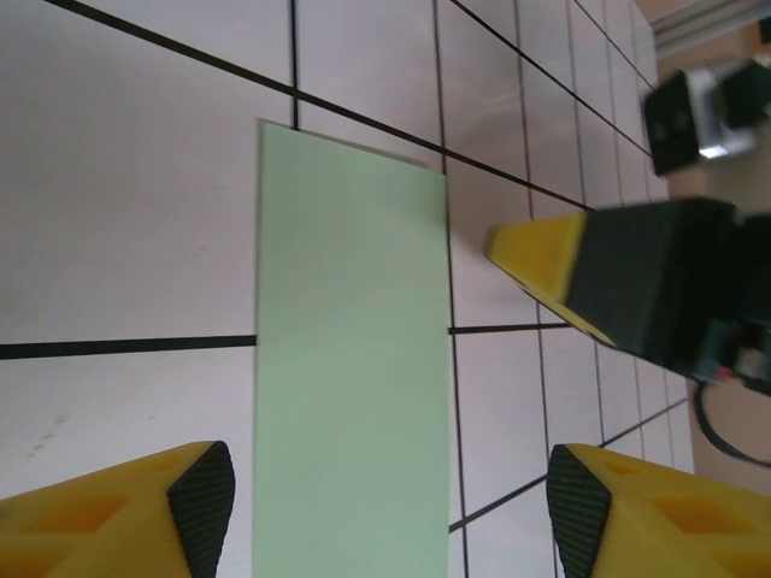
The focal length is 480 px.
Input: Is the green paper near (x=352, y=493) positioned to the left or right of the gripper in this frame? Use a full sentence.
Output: Compared with the jaws, the green paper is off to the left.
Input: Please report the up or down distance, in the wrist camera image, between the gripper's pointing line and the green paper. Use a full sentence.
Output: In the wrist camera image, the vertical offset of the green paper from the gripper's pointing line is 3.5 inches down.
